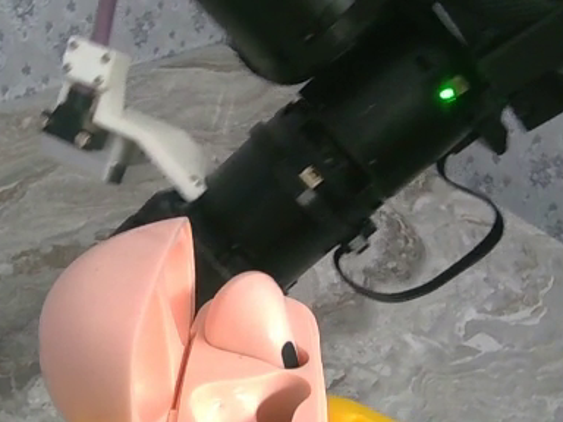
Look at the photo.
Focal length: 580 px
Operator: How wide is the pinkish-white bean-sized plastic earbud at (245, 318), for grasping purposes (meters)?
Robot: Around 0.013m, I'd say.
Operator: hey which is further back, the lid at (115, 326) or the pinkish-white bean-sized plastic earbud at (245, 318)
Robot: The pinkish-white bean-sized plastic earbud is the farther one.
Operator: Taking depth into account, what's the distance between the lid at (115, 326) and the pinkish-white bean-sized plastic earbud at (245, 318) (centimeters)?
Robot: The distance is about 2.7cm.
